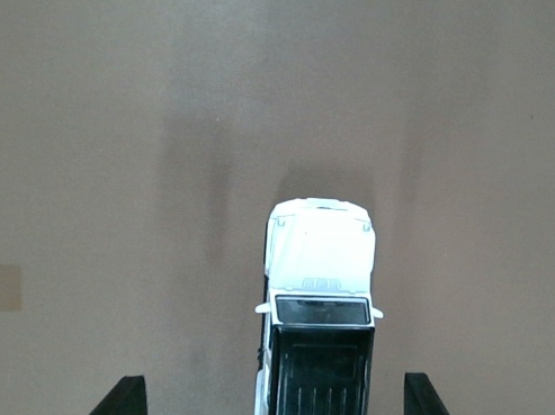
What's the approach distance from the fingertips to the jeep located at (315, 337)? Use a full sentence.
The fingertips would draw level with the jeep located at (315, 337) after a forward move of 0.013 m.
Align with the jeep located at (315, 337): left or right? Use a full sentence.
Relative to the gripper, the jeep located at (315, 337) is on the right.
